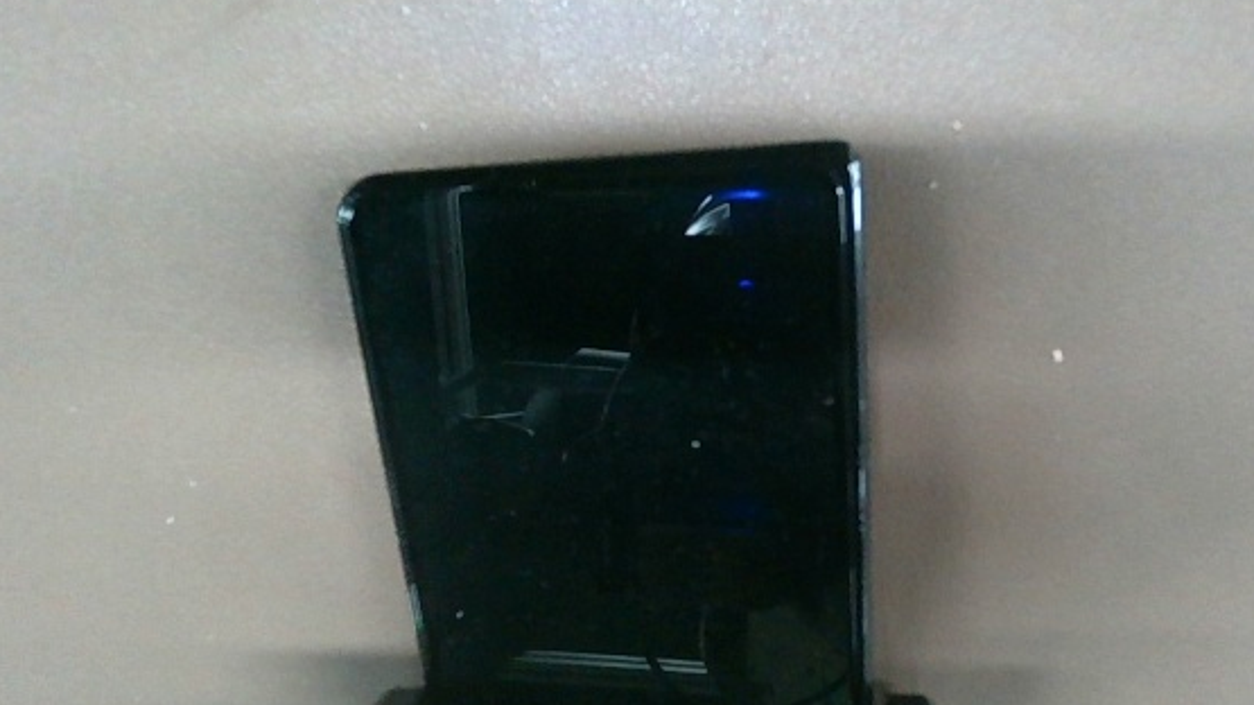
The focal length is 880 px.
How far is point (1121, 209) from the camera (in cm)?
12.3
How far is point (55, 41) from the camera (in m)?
0.12
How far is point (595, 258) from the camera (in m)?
0.12
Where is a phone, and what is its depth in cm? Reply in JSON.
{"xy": [615, 369], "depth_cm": 12.2}
